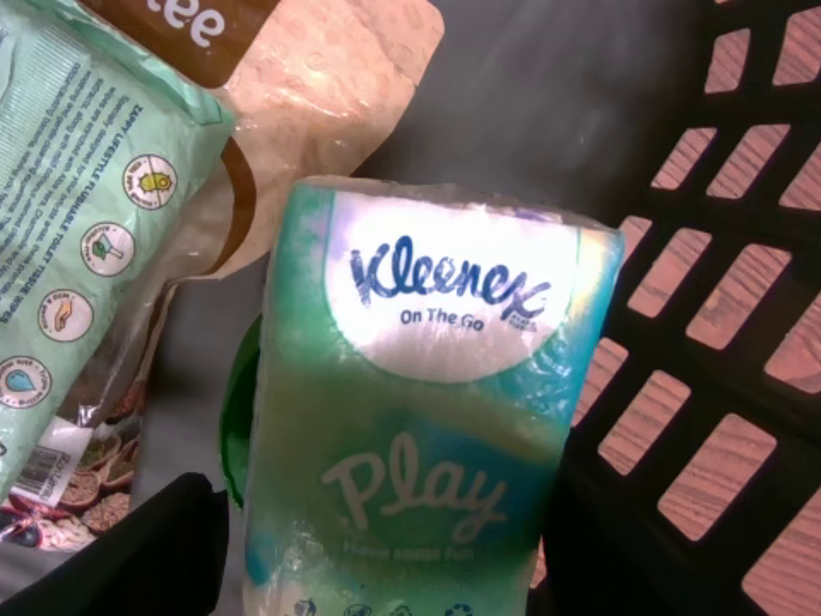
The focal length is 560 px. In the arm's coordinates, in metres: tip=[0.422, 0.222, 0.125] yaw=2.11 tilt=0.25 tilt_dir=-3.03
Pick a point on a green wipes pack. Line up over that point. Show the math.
Green wipes pack: pixel (19, 148)
Going straight down, the gripper lands at: (360, 505)
Error right in the image ≈ -0.075 m
Error up in the image ≈ 0.060 m
Image right, in the arm's axes = (cos(yaw), sin(yaw)) = (cos(2.11), sin(2.11)) = (-0.513, 0.858)
Image up, in the arm's axes = (-sin(yaw), cos(yaw)) = (-0.858, -0.513)
Move = error right × image right + error up × image up = -0.075 × (-0.513, 0.858) + 0.060 × (-0.858, -0.513) = (-0.013, -0.095) m
Goal = tip + move = (0.422, 0.222) + (-0.013, -0.095) = (0.409, 0.127) m
Length of the move = √((-0.013)² + (-0.095)²) = 0.096 m
Lined up before the move (within 0.02 m)? 0.096 ≥ 0.02, so no
